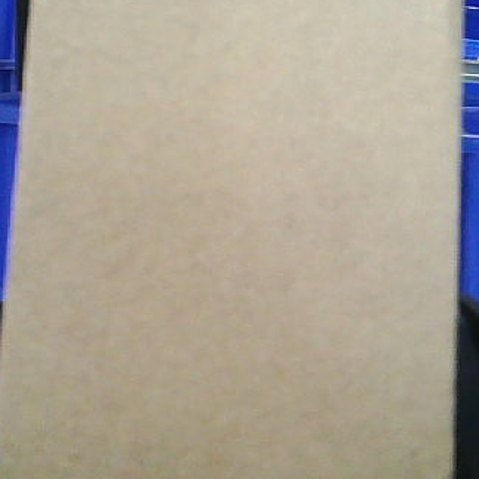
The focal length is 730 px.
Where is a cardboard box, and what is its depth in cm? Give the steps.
Pixel: (229, 156)
Opposite edges: (18, 167), (458, 173)
Size in pixels = sqrt((458 - 18)^2 + (173 - 167)^2) = 440 px
Actual size ≈ 4.8 cm
Depth = focal length * actual size / size in pixels = 730 * 4.8 / 440 = 8.0 cm
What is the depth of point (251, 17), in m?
0.081
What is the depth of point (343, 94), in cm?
8.0
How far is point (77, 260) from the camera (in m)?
0.082
